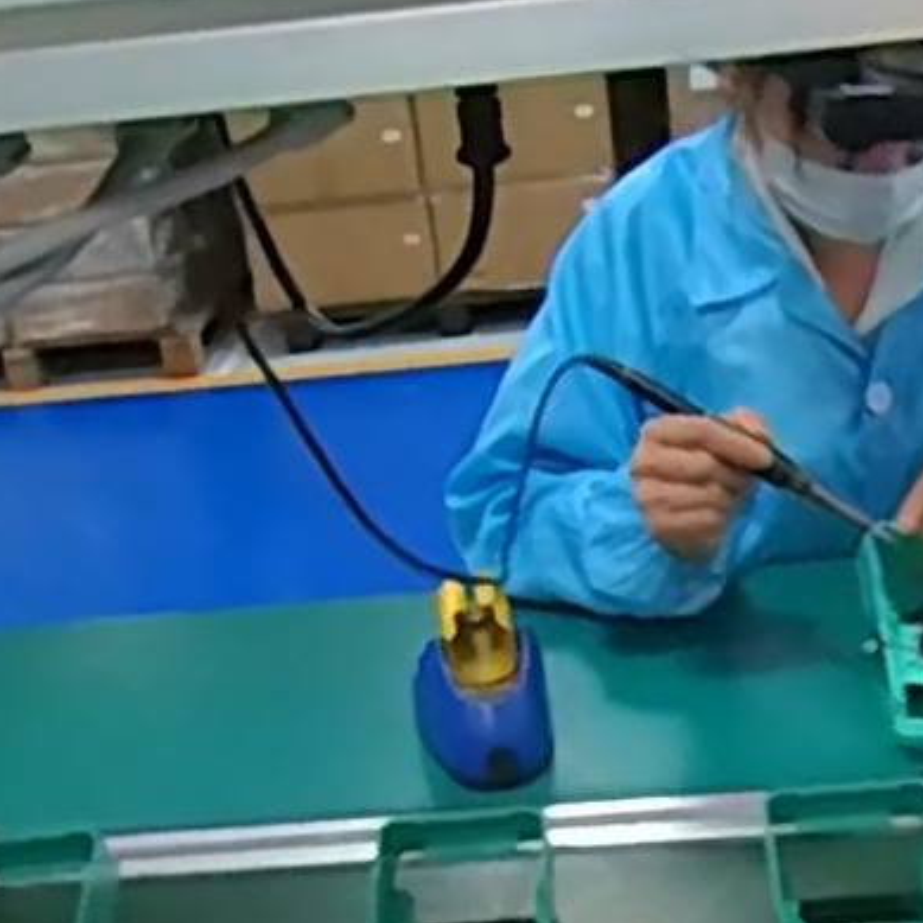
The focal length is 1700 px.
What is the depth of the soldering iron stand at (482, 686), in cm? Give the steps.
Edge pixels: (460, 579), (489, 794)
Real size ≈ 12.4 cm
Size in the image = sqrt((489 - 460)^2 + (794 - 579)^2) = 217 px
Depth = focal length * real size / size in the image = 1700 * 12.4 / 217 = 97.1 cm
